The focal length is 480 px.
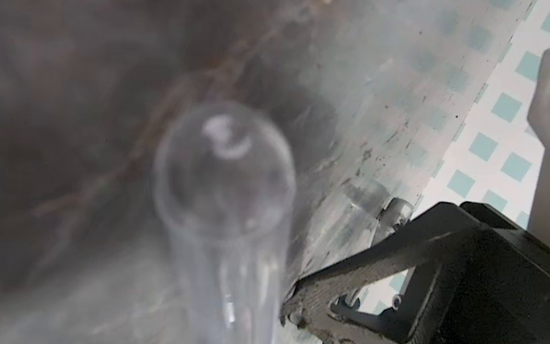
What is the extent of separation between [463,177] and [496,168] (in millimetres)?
45

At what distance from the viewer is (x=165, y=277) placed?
0.219ft

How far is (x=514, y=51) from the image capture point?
628 mm

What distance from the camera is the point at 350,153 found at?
127mm

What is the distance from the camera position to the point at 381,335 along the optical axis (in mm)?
200

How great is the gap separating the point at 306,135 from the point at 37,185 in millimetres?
55

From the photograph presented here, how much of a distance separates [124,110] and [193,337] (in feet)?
0.20

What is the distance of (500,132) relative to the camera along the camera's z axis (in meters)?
0.66

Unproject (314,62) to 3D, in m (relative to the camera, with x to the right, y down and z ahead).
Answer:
(0.006, -0.016, 0.071)

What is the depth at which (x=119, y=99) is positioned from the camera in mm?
39

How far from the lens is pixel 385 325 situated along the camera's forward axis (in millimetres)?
203

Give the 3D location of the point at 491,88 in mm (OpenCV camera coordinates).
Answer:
(301, -110, 649)

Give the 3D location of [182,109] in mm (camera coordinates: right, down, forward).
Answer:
(-9, -6, 48)

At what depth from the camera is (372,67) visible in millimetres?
101

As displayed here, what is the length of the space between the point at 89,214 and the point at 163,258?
2.0 cm

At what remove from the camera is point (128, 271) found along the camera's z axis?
57 mm

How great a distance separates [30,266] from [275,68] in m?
0.03
